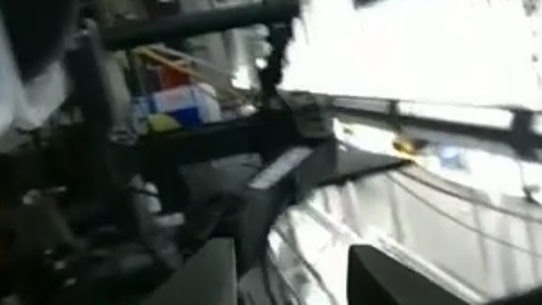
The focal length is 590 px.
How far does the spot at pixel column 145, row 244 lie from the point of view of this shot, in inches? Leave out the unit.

18.8

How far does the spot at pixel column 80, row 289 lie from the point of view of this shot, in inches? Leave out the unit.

17.4

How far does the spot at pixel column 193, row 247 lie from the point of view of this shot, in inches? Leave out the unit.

19.1

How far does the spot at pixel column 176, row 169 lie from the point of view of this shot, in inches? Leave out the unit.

27.9

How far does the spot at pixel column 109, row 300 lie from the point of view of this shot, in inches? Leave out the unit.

17.6

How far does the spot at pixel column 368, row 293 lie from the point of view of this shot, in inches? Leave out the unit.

3.7

